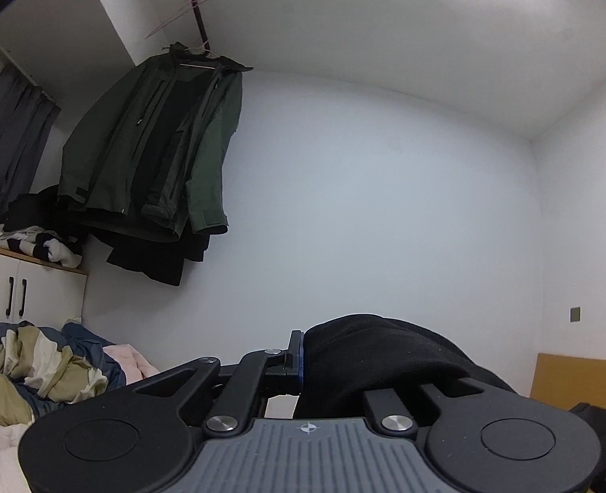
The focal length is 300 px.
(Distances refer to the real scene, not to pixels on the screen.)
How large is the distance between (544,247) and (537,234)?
0.257 feet

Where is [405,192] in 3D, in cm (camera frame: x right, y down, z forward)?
(43.2, -23.2, 120.1)

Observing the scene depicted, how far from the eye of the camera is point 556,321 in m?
0.999

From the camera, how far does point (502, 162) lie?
50.07 inches

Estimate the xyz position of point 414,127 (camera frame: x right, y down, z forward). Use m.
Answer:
(0.525, -0.570, 1.275)

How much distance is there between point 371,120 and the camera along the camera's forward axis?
1.270 meters

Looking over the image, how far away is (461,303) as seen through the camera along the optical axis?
43.74 inches

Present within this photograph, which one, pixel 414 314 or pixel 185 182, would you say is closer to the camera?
pixel 185 182

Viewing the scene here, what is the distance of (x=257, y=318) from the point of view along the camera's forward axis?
1085 millimetres

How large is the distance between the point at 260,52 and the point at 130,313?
129.8 cm

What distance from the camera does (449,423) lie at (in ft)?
0.175

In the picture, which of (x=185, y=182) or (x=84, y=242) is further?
(x=84, y=242)

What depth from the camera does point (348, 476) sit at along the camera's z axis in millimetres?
42

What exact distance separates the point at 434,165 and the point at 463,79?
47.0 centimetres

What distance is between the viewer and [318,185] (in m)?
1.191

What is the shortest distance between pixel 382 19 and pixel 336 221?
2.848 feet
